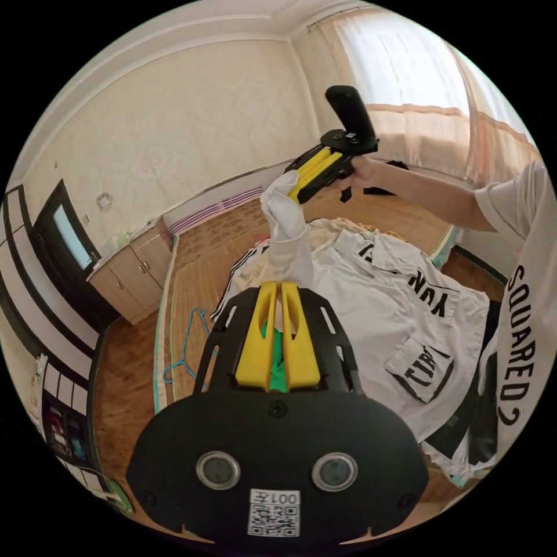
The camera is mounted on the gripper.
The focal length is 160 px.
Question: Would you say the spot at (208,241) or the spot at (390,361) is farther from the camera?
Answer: the spot at (208,241)

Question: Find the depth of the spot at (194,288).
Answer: 0.88 m

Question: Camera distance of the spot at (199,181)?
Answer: 1.58 m

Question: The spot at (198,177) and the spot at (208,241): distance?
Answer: 0.94 m

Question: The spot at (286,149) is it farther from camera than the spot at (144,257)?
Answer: yes

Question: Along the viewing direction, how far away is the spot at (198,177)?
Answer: 1.55 m

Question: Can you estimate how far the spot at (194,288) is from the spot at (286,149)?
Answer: 2.17 m

